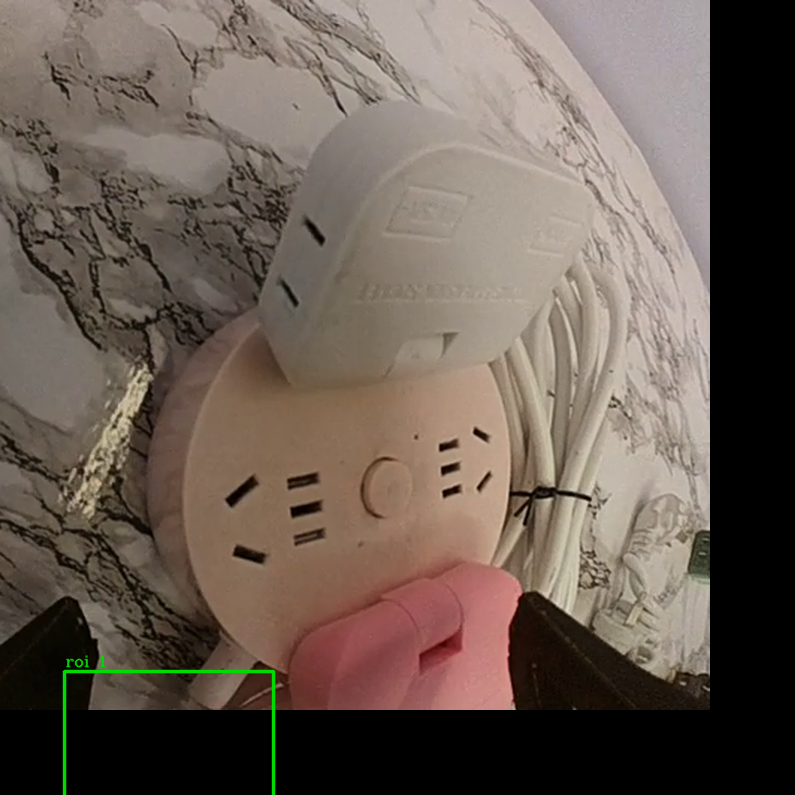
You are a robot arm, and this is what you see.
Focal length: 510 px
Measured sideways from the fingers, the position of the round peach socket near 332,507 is 0.7 cm to the right.
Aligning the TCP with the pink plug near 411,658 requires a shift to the right.
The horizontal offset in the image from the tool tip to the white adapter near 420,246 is 2.1 cm to the right.
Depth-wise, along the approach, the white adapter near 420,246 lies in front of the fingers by 2.4 cm.
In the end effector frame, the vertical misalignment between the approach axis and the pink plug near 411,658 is 1.2 cm down.
